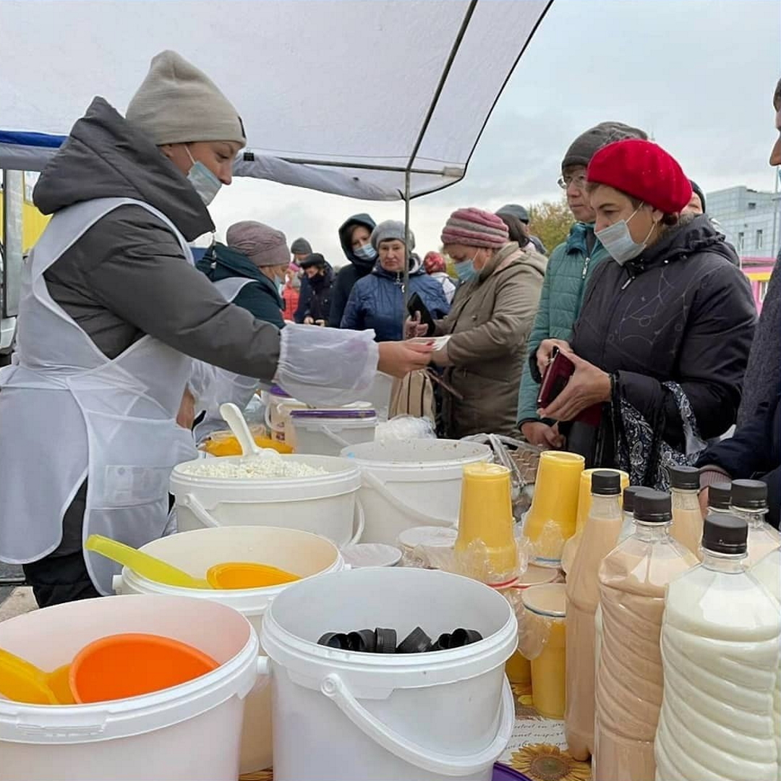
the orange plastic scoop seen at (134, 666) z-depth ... 100 centimeters
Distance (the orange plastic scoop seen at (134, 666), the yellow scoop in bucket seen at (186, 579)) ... 16 centimeters
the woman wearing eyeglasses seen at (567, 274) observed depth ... 242 centimeters
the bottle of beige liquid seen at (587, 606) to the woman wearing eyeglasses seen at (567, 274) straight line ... 145 centimeters
